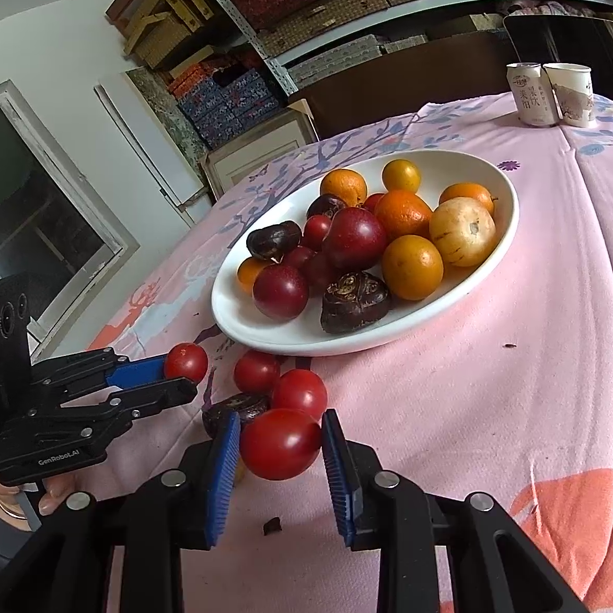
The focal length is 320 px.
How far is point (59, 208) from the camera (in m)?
1.130
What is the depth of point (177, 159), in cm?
141.6
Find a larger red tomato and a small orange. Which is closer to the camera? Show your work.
Larger red tomato: pixel (280, 444), depth ≈ 11.8 cm
Small orange: pixel (411, 263), depth ≈ 16.1 cm
Compare the depths: 11.8 < 16.1
Closer to the camera: larger red tomato
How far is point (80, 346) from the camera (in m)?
1.137
